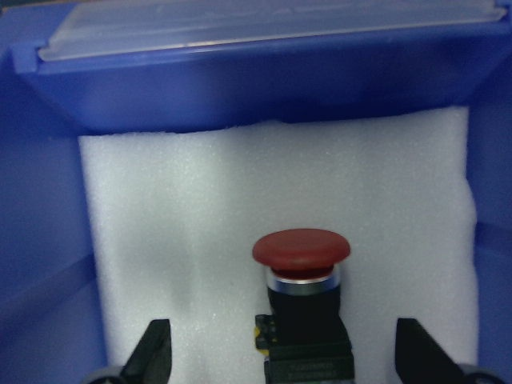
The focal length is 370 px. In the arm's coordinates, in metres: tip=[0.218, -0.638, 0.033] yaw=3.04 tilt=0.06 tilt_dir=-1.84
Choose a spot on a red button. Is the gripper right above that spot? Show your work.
Red button: at (290, 250)
Where the gripper would land: (286, 326)
Error right in the picture ≈ 0.001 m
Error up in the picture ≈ 0.036 m
Picture right, in the arm's axes = (cos(yaw), sin(yaw)) = (cos(3.04), sin(3.04)) = (-0.995, 0.101)
Picture up, in the arm's axes = (-sin(yaw), cos(yaw)) = (-0.101, -0.995)
Move = error right × picture right + error up × picture up = 0.001 × (-0.995, 0.101) + 0.036 × (-0.101, -0.995) = (-0.005, -0.036) m
New position = tip + move = (0.218, -0.638) + (-0.005, -0.036) = (0.213, -0.674) m
Length of the move = √((-0.005)² + (-0.036)²) = 0.036 m
Lined up (within 0.02 m)? 0.036 ≥ 0.02, so no
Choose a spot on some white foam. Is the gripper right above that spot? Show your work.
White foam: at (182, 204)
Where the gripper would land: (286, 326)
Error right in the picture ≈ -0.047 m
Error up in the picture ≈ 0.053 m
Picture right, in the arm's axes = (cos(yaw), sin(yaw)) = (cos(3.04), sin(3.04)) = (-0.995, 0.101)
Picture up, in the arm's axes = (-sin(yaw), cos(yaw)) = (-0.101, -0.995)
Move = error right × picture right + error up × picture up = -0.047 × (-0.995, 0.101) + 0.053 × (-0.101, -0.995) = (0.041, -0.057) m
New position = tip + move = (0.218, -0.638) + (0.041, -0.057) = (0.259, -0.695) m
Length of the move = √(0.041² + (-0.057)²) = 0.070 m
Lined up (within 0.02 m)? 0.070 ≥ 0.02, so no
